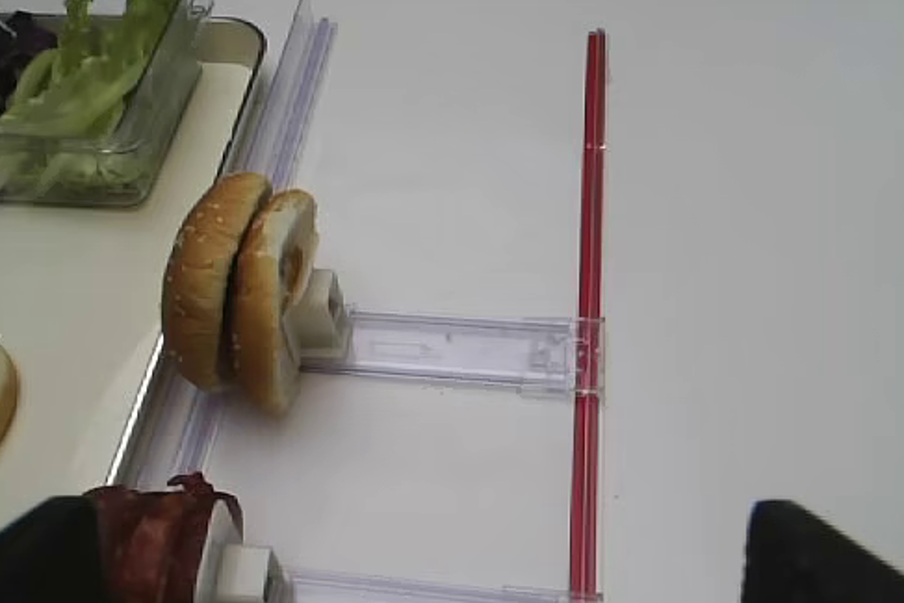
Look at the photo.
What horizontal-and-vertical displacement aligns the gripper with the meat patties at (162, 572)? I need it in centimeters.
7.3 to the left, 8.7 down

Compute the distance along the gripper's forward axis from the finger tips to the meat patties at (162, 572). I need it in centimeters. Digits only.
11.4

